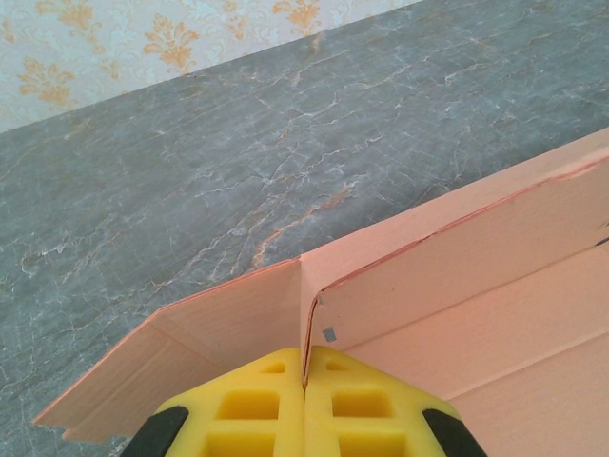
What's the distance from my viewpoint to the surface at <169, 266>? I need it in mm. ~249 millimetres
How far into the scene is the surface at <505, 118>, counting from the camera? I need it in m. ~0.267 metres
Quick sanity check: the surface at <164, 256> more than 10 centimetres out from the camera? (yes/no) Yes
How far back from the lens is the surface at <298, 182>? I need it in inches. ~10.7 inches
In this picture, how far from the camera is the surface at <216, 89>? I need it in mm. ~382 millimetres
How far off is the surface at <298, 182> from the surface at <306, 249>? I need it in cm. ~6.1 centimetres
